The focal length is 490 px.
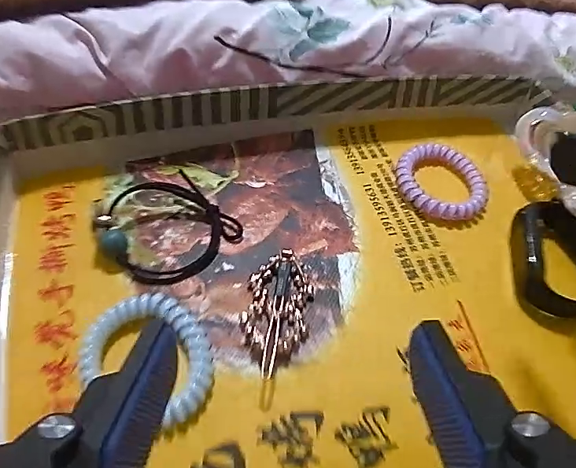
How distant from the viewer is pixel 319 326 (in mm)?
195

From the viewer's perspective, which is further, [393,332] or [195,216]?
[195,216]

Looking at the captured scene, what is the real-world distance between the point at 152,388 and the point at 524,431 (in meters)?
0.08

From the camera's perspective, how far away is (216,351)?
0.18m

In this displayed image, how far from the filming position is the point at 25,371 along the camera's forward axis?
17.1 cm

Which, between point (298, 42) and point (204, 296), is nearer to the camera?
point (204, 296)

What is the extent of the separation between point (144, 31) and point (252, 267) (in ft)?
1.11

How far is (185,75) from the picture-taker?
45.4 cm

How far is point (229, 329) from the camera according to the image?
0.19 m

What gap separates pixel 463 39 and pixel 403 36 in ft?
0.25

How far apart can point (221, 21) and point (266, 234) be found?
32.2cm

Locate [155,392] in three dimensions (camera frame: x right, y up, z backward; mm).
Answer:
(-30, -36, -102)

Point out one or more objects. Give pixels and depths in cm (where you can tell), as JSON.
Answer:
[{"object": "teal bead", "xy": [113, 243], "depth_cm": 20.1}, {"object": "pale blue coil tie", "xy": [199, 359]}, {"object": "purple coil tie", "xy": [441, 189]}, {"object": "black bracelet", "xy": [559, 259]}, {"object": "rhinestone hair clip", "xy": [277, 299], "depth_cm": 20.1}]

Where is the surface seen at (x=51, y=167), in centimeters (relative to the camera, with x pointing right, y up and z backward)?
(-12.6, 3.4, -23.5)

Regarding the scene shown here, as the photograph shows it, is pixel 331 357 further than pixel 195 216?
No

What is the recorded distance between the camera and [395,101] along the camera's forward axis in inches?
10.66

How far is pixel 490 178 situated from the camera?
0.863 feet

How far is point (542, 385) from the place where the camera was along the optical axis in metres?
0.18
